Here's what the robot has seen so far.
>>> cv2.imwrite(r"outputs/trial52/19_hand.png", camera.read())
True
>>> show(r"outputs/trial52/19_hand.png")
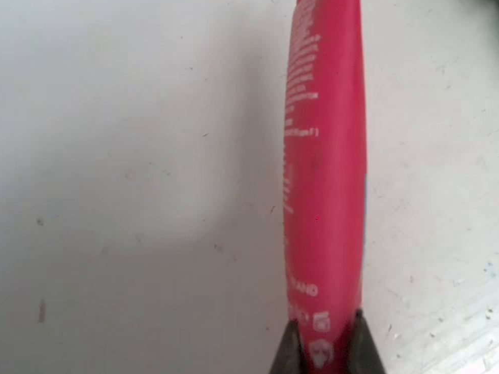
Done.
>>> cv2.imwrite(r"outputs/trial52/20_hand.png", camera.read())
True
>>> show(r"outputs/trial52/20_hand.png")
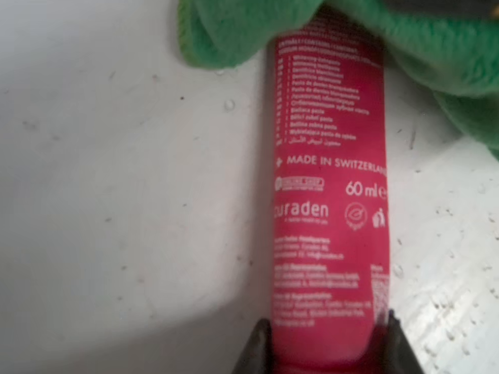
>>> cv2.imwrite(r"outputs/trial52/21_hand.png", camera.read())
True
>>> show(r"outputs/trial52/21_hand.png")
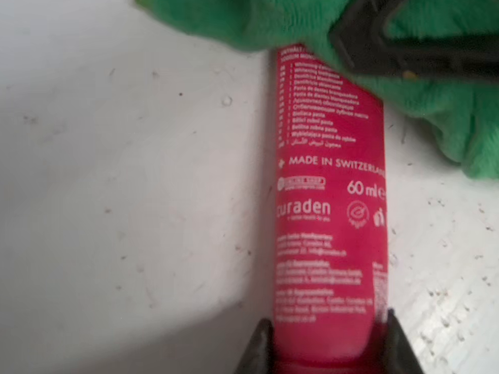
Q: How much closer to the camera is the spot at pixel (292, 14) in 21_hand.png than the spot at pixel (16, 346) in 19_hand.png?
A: 7.0 centimeters
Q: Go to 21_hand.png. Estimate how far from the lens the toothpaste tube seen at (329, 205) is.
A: 8.9 centimeters
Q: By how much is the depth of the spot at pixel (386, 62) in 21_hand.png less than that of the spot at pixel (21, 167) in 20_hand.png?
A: 2.6 centimeters
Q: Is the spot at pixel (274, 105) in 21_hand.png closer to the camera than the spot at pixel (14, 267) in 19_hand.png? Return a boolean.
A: true
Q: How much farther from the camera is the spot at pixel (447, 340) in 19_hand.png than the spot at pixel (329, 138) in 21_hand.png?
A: 3.2 centimeters
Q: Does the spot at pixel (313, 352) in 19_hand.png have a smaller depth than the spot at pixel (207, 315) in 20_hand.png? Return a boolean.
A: true
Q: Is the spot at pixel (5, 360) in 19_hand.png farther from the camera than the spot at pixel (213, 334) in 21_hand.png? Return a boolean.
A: true
